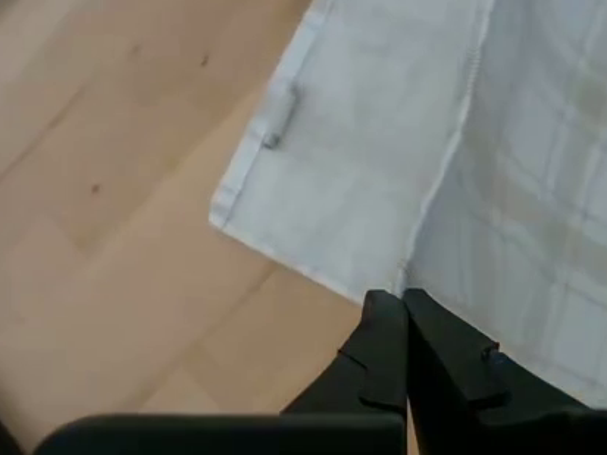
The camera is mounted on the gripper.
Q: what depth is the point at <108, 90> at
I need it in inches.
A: Roughly 13.2 inches.
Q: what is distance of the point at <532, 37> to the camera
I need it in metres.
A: Roughly 0.249 metres.
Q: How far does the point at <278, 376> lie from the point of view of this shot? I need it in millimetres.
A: Roughly 282 millimetres.
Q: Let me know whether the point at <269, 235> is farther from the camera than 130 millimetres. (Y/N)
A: Y.
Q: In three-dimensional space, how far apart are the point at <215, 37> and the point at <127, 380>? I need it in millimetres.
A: Roughly 226 millimetres.
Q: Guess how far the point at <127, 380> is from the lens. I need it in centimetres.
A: Roughly 30.7 centimetres.
